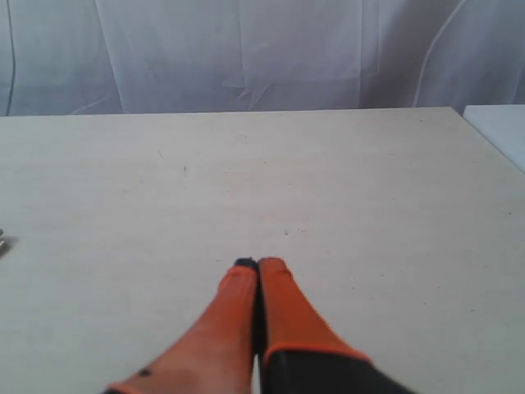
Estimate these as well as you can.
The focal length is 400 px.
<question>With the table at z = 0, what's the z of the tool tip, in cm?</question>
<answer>19.8</answer>
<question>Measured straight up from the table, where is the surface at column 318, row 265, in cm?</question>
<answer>0.0</answer>
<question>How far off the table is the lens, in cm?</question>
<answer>29.1</answer>
